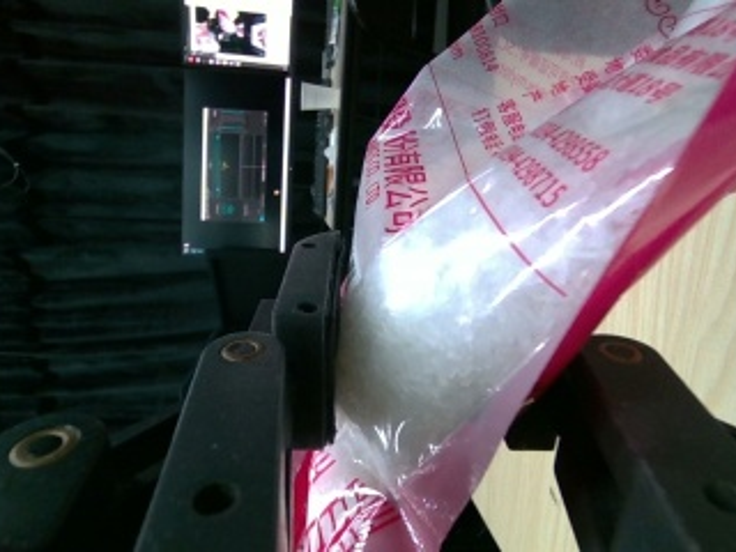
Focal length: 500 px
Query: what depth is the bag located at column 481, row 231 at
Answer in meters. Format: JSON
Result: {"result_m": 0.077}
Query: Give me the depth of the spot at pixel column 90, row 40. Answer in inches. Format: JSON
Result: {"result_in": 78.0}
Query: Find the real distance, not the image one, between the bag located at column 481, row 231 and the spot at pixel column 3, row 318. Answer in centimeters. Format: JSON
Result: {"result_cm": 266.5}
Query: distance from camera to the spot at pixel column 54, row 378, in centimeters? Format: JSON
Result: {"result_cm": 224.4}
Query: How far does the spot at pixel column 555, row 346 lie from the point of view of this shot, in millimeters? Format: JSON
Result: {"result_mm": 68}
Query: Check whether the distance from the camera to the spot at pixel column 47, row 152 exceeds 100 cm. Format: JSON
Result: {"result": true}
